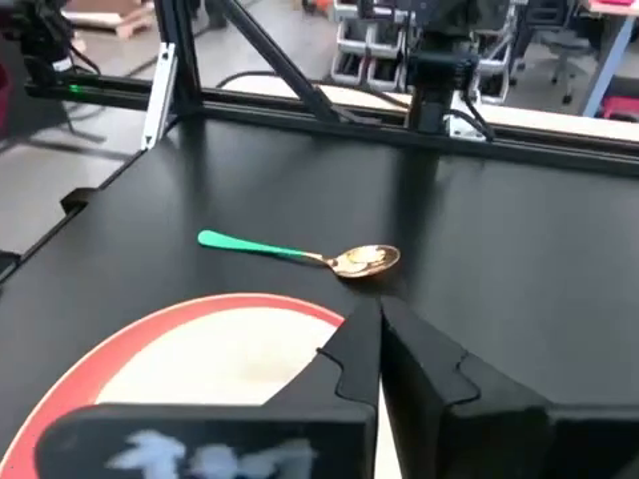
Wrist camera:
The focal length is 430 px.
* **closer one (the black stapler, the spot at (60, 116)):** Not in frame
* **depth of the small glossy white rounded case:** No small glossy white rounded case in this image
* **spoon pixel:** (320, 254)
